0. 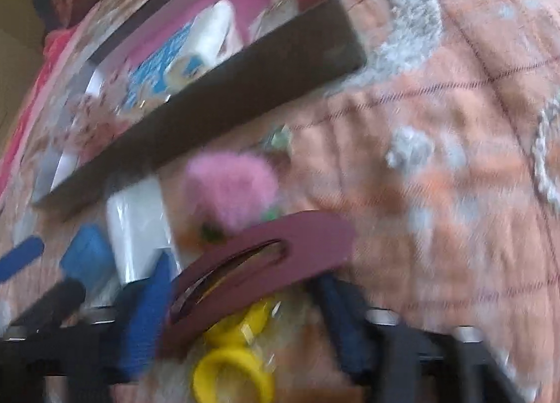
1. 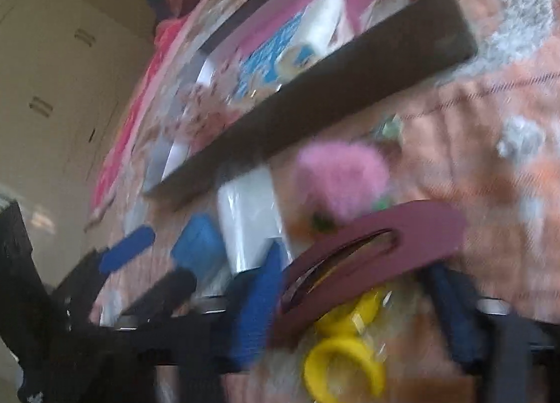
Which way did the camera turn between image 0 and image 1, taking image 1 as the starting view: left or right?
right
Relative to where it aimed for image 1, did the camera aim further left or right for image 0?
right
